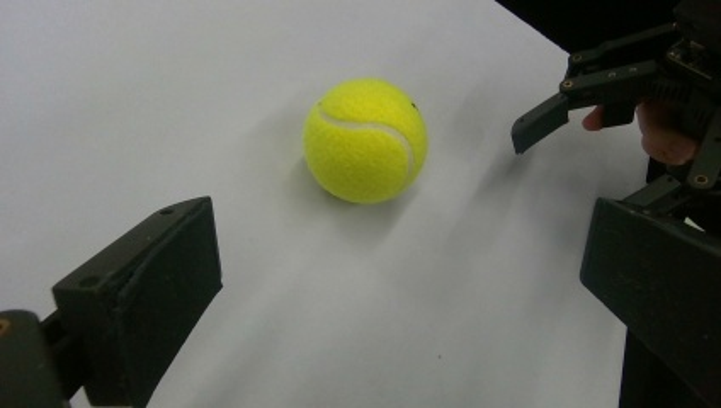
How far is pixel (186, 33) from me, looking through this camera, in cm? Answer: I'd estimate 23.9 cm.
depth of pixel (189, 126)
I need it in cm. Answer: 21.0 cm, roughly.
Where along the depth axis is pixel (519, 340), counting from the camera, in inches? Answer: Pixel (519, 340) sits about 8.6 in away.
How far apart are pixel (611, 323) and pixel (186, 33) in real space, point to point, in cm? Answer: That's roughly 34.2 cm.
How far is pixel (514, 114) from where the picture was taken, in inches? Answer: It's 12.3 in away.
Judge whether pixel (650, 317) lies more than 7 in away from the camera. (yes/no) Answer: no
